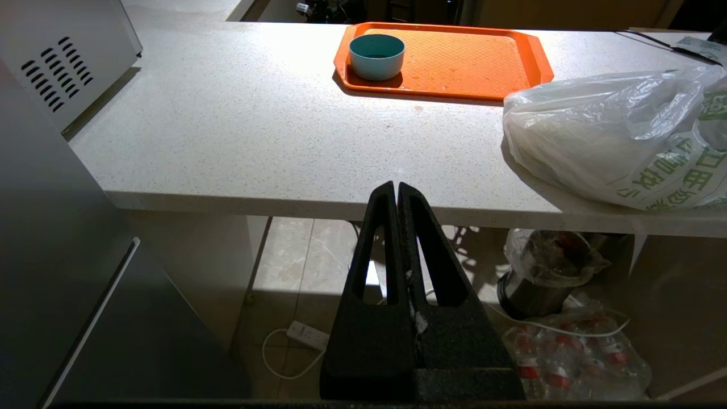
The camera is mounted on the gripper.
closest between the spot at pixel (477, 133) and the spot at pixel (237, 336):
the spot at pixel (477, 133)
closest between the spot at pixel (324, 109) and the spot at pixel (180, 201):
the spot at pixel (180, 201)
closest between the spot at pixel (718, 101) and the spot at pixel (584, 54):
the spot at pixel (718, 101)
